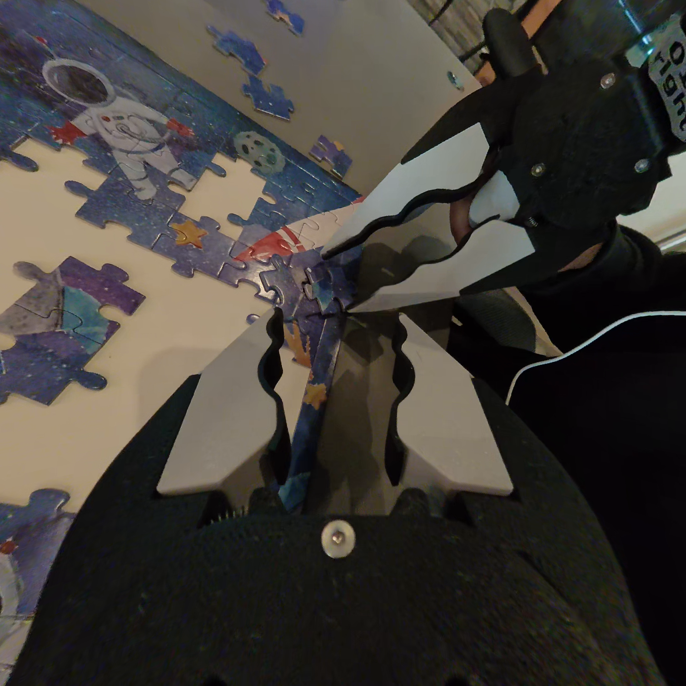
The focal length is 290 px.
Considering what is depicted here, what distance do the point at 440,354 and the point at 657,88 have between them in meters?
0.15

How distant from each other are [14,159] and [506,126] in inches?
8.69

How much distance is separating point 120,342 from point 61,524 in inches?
2.61

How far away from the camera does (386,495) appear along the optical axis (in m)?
0.16

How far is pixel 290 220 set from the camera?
0.609 ft

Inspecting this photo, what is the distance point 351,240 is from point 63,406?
5.73 inches

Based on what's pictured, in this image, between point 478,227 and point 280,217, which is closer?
point 478,227

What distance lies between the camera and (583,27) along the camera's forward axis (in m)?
1.51

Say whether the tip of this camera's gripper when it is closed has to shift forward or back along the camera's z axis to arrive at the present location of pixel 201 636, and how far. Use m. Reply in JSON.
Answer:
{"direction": "back", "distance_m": 0.113}

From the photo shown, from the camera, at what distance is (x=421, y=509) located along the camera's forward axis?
0.06 meters

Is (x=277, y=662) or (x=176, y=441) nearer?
(x=277, y=662)

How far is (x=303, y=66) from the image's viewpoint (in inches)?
9.59

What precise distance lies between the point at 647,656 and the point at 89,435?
0.15 meters

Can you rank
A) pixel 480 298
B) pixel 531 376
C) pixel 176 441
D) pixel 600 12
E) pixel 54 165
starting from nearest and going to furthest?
pixel 176 441 < pixel 54 165 < pixel 531 376 < pixel 480 298 < pixel 600 12

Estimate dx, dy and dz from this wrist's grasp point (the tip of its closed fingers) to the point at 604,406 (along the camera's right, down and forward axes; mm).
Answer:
(164, 54, 28)

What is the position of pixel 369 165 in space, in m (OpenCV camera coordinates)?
(0.023, -0.151, 0.245)

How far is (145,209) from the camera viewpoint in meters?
0.14

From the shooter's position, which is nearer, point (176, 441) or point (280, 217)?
point (176, 441)

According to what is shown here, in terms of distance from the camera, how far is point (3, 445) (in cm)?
9.7

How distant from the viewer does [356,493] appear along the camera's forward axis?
0.15m

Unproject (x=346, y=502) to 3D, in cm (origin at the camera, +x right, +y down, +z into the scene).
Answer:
(0.2, 8.2, 14.7)

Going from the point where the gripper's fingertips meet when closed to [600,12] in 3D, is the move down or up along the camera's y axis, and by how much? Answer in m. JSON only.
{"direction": "up", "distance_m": 1.666}

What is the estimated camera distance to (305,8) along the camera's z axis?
273mm

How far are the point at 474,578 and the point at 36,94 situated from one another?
24.2 centimetres

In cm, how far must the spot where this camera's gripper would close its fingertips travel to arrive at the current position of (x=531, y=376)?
16.9

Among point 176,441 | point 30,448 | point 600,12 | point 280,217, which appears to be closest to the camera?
point 176,441

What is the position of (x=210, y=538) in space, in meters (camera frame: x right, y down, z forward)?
(-0.023, 0.034, 0.050)
